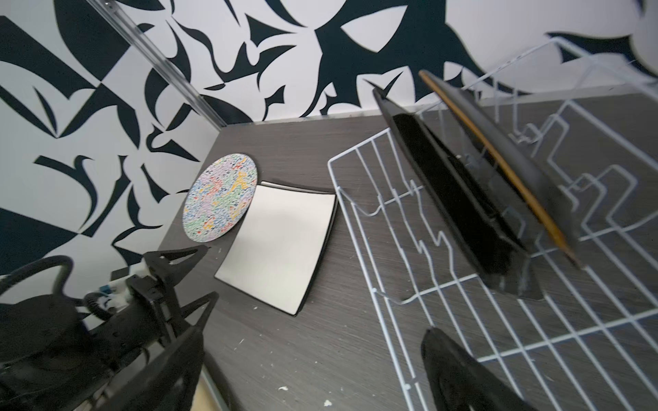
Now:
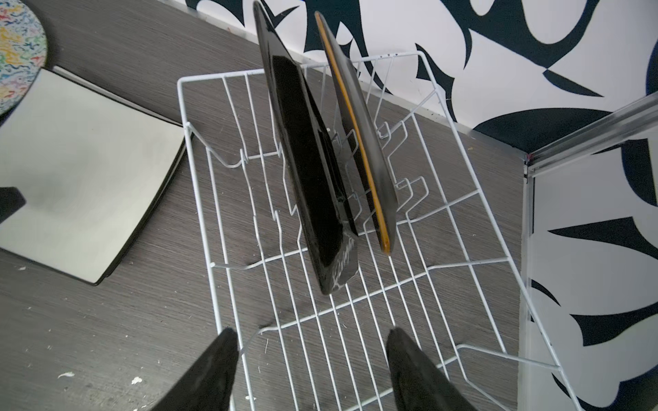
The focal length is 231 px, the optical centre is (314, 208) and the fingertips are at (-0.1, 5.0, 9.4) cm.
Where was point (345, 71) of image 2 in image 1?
[459, 99]
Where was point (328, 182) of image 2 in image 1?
[472, 202]
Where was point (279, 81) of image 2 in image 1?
[402, 131]
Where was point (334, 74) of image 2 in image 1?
[449, 106]
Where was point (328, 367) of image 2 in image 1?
out of view
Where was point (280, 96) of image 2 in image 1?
[407, 143]
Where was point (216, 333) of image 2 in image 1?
[386, 368]
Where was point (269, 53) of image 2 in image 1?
[390, 115]
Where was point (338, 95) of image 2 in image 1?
[459, 122]
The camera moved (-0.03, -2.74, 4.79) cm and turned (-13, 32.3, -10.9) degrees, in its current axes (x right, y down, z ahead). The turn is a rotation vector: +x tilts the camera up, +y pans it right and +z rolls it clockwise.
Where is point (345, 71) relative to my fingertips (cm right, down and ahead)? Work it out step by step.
In image 1: (459, 99)
Lens distortion: small
With the camera's turn undone = (459, 99) rotated by (13, -32.3, 10.9) degrees = (341, 72)
Shift in x = 341 - 345 = -4 px, too small to triangulate
Depth ~ 18.3 cm
Right of the camera ~ 2.5 cm
Down from the camera ~ -10.2 cm
From the fingertips = (right, down, depth) - fingertips = (2.5, -10.2, 18.3) - (-0.1, 5.0, 9.4) = (2.6, -15.2, 8.9) cm
Would closing now pinch that exact spot? no
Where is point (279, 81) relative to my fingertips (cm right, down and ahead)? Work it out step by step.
In image 1: (402, 131)
Lens distortion: small
With the camera's turn undone = (402, 131) rotated by (13, -32.3, 10.9) degrees = (288, 81)
Shift in x = 288 - 279 = 9 px, too small to triangulate
Depth ~ 16.0 cm
Right of the camera ~ -2.4 cm
Down from the camera ~ -8.3 cm
From the fingertips = (right, down, depth) - fingertips = (-2.4, -8.3, 16.0) - (-0.1, 5.0, 9.4) = (-2.3, -13.3, 6.6) cm
Would closing now pinch that exact spot? no
